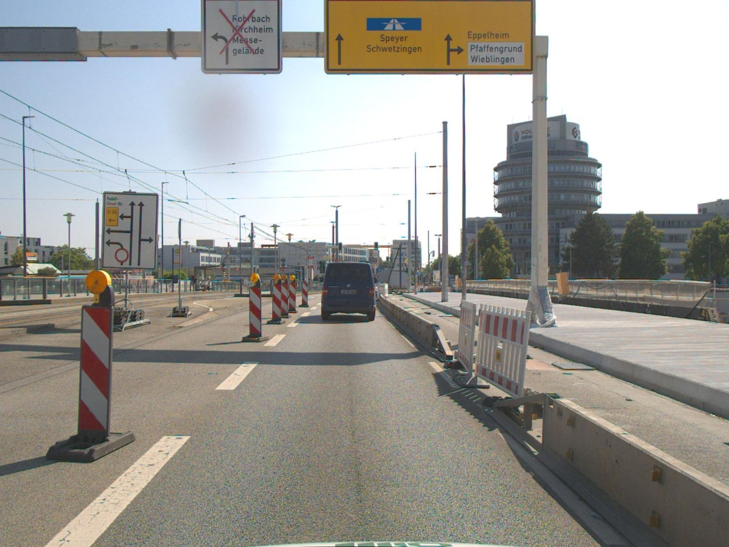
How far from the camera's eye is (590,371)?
41.2ft

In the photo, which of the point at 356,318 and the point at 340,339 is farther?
the point at 356,318

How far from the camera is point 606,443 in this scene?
16.6 feet

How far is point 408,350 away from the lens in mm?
14935

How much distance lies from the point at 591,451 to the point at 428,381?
17.5 ft

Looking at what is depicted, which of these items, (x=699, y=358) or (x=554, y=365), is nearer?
(x=699, y=358)

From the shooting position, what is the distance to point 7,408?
8015 mm

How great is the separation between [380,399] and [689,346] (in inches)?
296

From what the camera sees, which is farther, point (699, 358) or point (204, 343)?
point (204, 343)

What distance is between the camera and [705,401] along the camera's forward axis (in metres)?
9.49

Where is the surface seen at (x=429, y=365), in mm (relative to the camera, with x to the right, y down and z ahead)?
(1091, 1475, 12382)

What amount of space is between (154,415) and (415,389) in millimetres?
3498

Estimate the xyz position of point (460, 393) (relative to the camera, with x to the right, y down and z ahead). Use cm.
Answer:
(125, 149, 961)

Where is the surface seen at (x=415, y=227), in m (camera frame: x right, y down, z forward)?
(4.54, -3.91, 66.09)

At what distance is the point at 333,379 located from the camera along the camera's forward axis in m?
10.6

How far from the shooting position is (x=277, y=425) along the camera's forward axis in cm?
736

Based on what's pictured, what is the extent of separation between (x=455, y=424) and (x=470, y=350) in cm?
347

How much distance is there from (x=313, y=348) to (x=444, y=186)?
2784 cm

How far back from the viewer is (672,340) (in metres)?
14.9

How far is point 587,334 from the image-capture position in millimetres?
16756

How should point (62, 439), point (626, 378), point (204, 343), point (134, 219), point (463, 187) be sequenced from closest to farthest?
1. point (62, 439)
2. point (626, 378)
3. point (204, 343)
4. point (134, 219)
5. point (463, 187)

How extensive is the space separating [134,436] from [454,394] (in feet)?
14.0

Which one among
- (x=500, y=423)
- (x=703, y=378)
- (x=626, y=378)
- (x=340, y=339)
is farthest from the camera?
(x=340, y=339)
